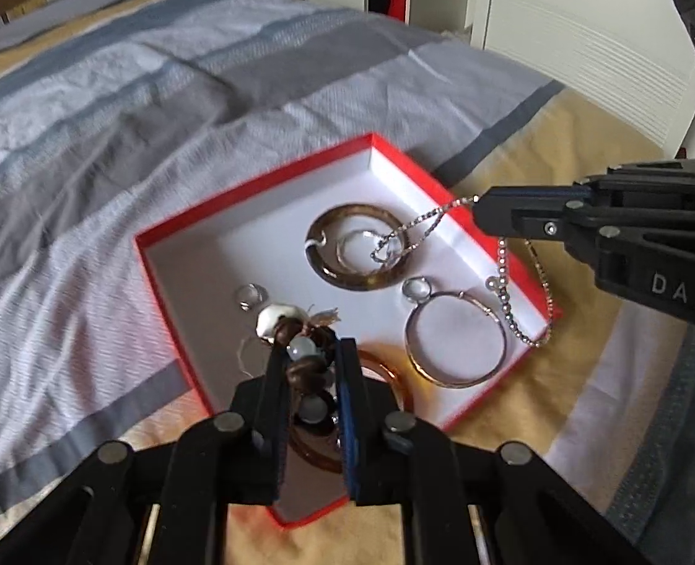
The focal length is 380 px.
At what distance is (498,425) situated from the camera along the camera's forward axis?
20.3 centimetres

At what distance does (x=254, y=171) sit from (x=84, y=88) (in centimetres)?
43.0

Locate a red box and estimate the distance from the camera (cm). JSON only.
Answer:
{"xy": [259, 197], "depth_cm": 27.2}

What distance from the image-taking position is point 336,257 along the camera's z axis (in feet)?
0.884

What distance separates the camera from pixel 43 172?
32.5cm

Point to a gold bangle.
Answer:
[456, 341]

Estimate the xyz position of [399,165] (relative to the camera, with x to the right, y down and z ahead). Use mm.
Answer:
(42, -91, 287)

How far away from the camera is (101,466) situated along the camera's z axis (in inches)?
2.35

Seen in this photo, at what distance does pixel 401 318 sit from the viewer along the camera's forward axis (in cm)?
24.9

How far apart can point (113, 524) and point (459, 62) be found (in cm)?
57.7

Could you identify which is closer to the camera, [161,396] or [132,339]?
[161,396]

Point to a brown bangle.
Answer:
(357, 247)

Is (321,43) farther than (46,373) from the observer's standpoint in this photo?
Yes

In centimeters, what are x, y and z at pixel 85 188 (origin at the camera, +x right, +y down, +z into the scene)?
(-25.7, -8.8, 30.1)

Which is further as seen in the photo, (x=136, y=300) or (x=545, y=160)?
(x=545, y=160)

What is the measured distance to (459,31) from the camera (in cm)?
133.2

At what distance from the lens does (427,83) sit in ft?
1.348

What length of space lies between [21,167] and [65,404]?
354 millimetres

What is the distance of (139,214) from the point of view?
0.921 feet

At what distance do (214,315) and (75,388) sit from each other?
0.364 ft

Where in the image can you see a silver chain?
(428,219)
